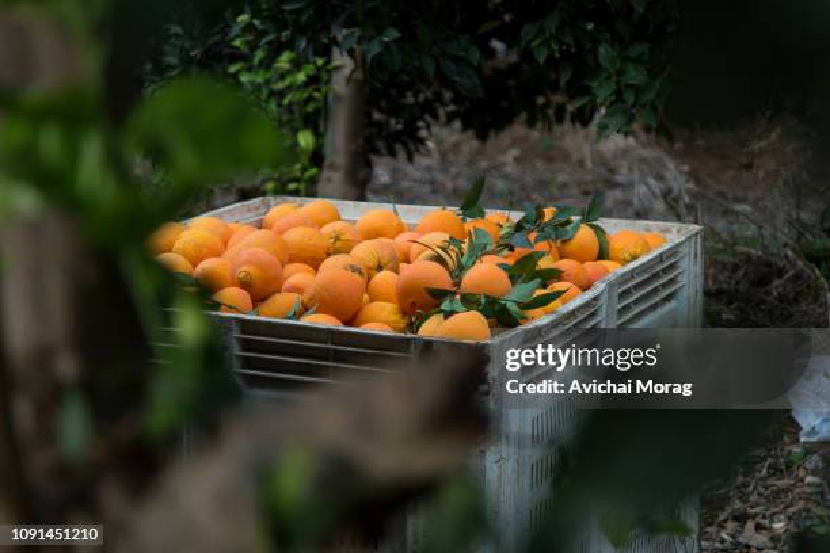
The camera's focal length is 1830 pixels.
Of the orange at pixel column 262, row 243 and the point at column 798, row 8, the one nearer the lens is the point at column 798, row 8.
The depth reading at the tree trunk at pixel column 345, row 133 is four hundred sixty-one centimetres.
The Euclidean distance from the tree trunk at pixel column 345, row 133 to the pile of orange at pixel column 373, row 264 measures one hundred fifty centimetres.
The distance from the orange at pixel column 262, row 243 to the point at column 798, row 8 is one hundred eighty-two centimetres.
